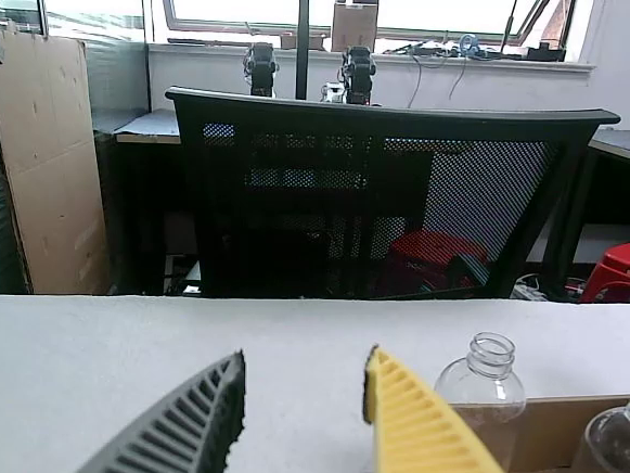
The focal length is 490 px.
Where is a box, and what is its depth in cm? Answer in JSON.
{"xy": [354, 27], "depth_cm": 191.9}
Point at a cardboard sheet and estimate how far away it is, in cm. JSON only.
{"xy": [36, 76], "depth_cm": 101.3}
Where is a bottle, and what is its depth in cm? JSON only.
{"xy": [479, 384], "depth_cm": 21.8}
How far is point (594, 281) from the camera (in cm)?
156.4
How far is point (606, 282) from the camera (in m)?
1.526
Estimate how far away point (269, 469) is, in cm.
29.3
